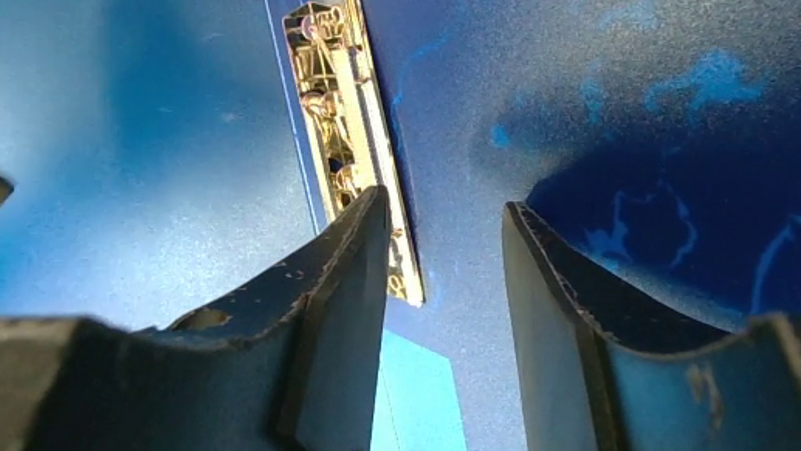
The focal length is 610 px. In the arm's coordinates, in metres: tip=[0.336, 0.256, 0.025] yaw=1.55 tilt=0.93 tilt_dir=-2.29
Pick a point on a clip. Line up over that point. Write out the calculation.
Clip: pixel (352, 129)
Going straight down, the gripper lands at: (483, 195)
Error right in the picture ≈ -0.049 m
Error up in the picture ≈ 0.008 m
Picture right, in the arm's axes = (cos(yaw), sin(yaw)) = (cos(1.55), sin(1.55)) = (0.021, 1.000)
Picture up, in the arm's axes = (-sin(yaw), cos(yaw)) = (-1.000, 0.021)
Move = error right · picture right + error up · picture up = -0.049 · (0.021, 1.000) + 0.008 · (-1.000, 0.021) = (-0.009, -0.049) m
Goal = tip + move = (0.336, 0.256) + (-0.009, -0.049) = (0.327, 0.207) m
Length of the move = √((-0.009)² + (-0.049)²) = 0.050 m
Lined up before the move (within 0.02 m)? 0.050 ≥ 0.02, so no
